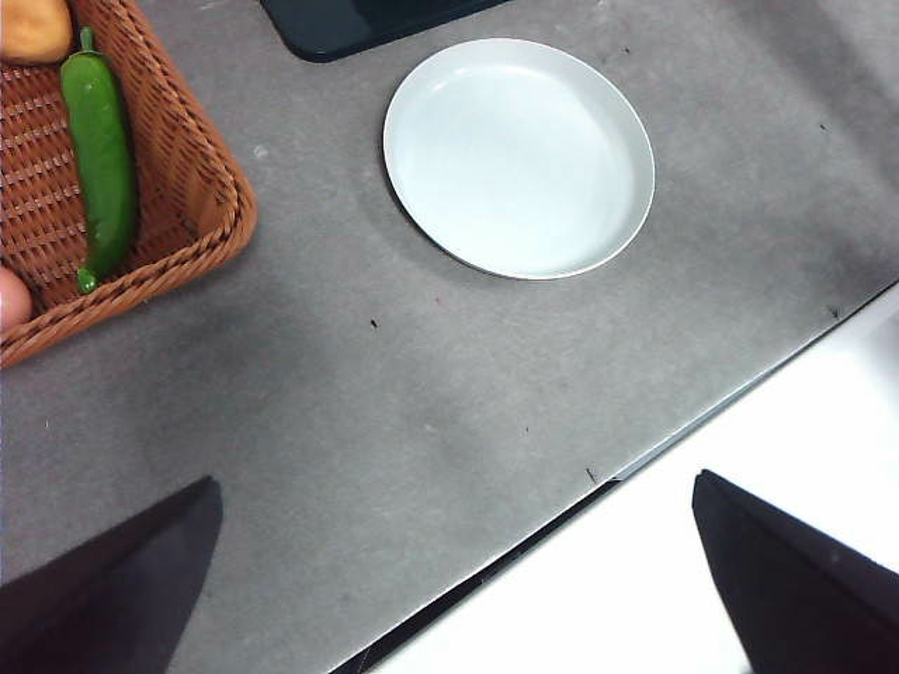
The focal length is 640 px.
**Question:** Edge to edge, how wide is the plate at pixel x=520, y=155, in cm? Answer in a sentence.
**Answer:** The real-world width of the plate at pixel x=520, y=155 is close to 18.8 cm.

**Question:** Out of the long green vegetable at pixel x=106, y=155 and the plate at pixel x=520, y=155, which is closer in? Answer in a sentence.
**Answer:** Of the plate at pixel x=520, y=155 and the long green vegetable at pixel x=106, y=155, the one nearer the lens is the long green vegetable.

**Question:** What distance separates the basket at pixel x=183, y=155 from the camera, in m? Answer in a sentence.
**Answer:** The range from the camera to the basket at pixel x=183, y=155 is 0.350 m.

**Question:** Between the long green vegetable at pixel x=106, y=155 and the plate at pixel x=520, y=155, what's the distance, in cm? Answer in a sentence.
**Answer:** Going straight from the long green vegetable at pixel x=106, y=155 to the plate at pixel x=520, y=155 covers 25.5 cm.

